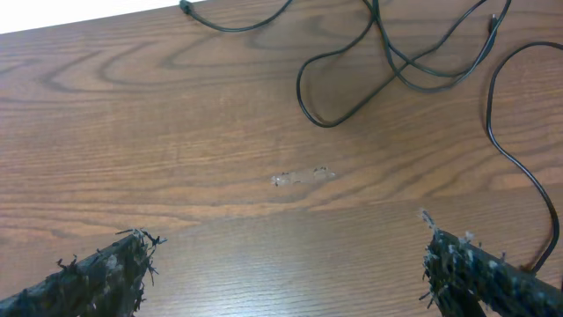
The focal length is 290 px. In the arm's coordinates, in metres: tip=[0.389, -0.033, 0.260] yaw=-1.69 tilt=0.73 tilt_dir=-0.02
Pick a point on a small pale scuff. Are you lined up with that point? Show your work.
Small pale scuff: at (299, 177)
Going straight down, the gripper lands at: (300, 250)
Gap right in the image: about 0.000 m
Gap up in the image: about 0.091 m
Image right, in the arm's axes = (cos(yaw), sin(yaw)) = (cos(-1.69), sin(-1.69)) = (-0.119, -0.993)
Image up, in the arm's axes = (-sin(yaw), cos(yaw)) = (0.993, -0.119)
Move = gap right * image right + gap up * image up = 0.000 * (-0.119, -0.993) + 0.091 * (0.993, -0.119) = (0.090, -0.011) m
Target = tip + move = (0.389, -0.033) + (0.090, -0.011) = (0.479, -0.044) m
Length of the move = sqrt(0.090^2 + (-0.011)^2) = 0.091 m
Lined up (within 0.02 m)? 0.091 >= 0.02, so no
